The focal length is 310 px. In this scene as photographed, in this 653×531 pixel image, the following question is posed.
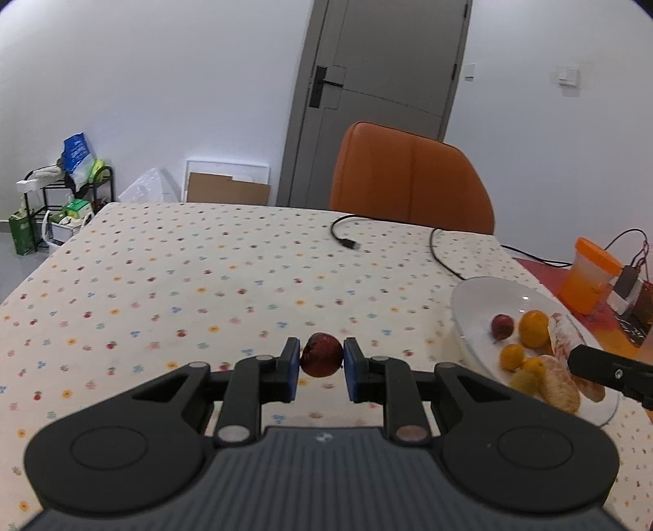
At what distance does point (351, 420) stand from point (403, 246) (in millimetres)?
300

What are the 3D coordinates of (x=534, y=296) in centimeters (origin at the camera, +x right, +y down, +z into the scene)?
(24.8, 2.7, 29.5)

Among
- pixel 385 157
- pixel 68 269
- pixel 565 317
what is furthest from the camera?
pixel 385 157

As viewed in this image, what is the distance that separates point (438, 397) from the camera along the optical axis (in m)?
0.09

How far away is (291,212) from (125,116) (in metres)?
1.53

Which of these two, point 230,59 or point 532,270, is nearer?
point 532,270

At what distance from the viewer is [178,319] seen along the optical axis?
22.2 cm

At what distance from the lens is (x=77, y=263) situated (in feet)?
0.80

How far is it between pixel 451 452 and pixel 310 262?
11.54 inches

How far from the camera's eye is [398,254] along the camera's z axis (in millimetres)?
397

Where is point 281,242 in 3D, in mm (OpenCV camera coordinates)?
(-51, -37, 366)

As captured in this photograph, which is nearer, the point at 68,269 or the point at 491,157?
the point at 68,269

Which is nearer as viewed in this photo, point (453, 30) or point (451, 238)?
point (451, 238)

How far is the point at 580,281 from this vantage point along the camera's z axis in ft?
1.22

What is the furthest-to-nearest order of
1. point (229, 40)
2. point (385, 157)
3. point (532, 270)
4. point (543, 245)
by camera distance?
1. point (229, 40)
2. point (543, 245)
3. point (385, 157)
4. point (532, 270)

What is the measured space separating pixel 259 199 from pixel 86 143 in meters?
1.15

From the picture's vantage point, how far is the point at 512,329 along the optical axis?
0.26m

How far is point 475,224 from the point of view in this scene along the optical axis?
0.70 m

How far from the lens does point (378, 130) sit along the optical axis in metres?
0.60

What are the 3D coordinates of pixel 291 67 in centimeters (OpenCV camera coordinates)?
(-16.6, -106.0, 130.0)

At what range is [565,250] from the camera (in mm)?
815

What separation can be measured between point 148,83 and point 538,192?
192.1cm

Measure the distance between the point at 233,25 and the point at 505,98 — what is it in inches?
54.52
